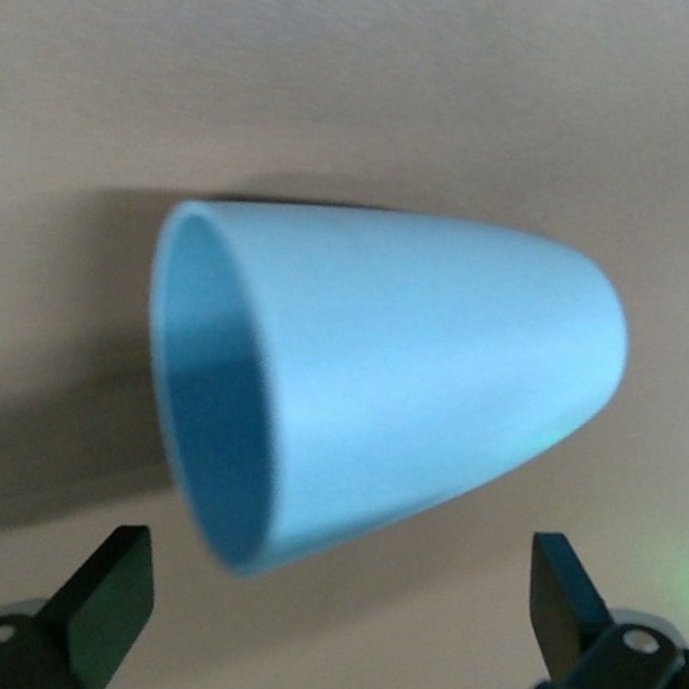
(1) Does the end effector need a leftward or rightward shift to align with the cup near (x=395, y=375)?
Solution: Right
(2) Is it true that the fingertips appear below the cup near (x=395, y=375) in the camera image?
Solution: Yes
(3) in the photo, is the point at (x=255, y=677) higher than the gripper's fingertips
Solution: No
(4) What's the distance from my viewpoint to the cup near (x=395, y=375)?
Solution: About 4.4 in
